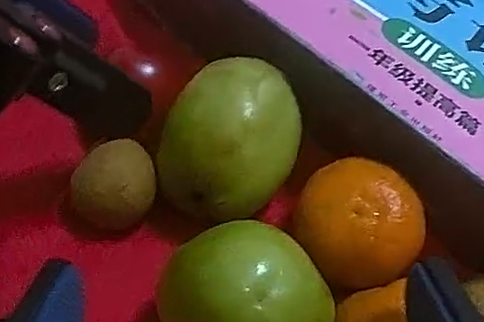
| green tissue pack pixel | Not visible. |
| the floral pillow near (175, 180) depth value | Not in view. |
| green fruit visible | Yes. |
